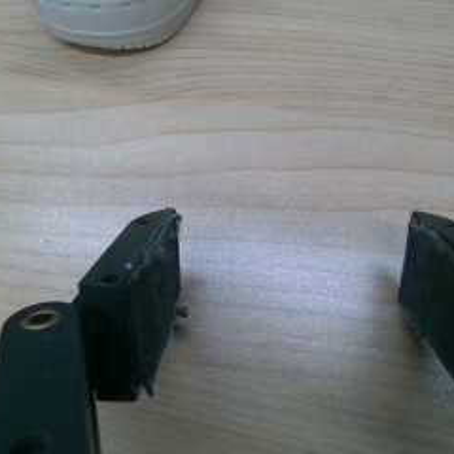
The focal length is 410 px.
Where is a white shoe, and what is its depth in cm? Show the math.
Position in the image: (110, 23)
Endpoints: (46, 24), (184, 24)
Size in the image = 184 - 46 = 138 px
Physical size ≈ 4.8 cm
Depth = focal length × physical size / size in the image = 410 × 4.8 / 138 = 14.3 cm
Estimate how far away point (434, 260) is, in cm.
8.0
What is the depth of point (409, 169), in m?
0.13
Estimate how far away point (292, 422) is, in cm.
9.2
